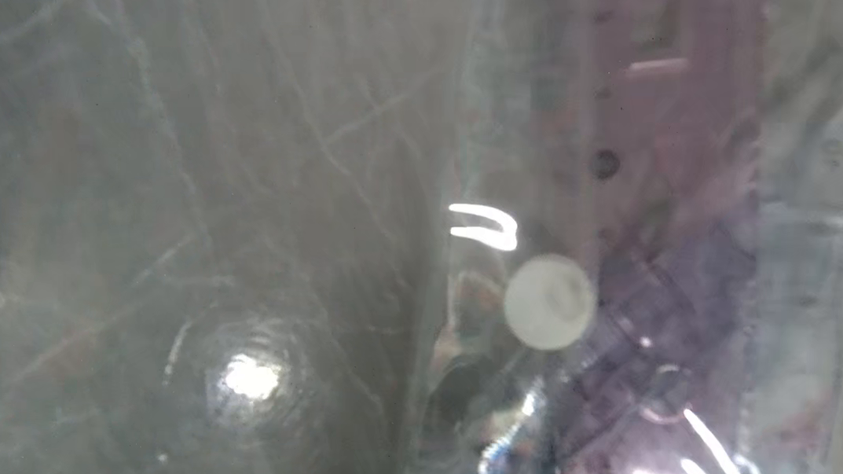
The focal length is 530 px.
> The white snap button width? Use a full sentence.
The span of the white snap button from edge to edge is 0.6 inches.
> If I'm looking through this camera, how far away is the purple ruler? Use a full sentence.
The purple ruler lies at roughly 3.0 inches from the camera.
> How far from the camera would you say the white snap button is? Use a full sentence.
In camera coordinates, the white snap button has a depth of 3.3 inches.
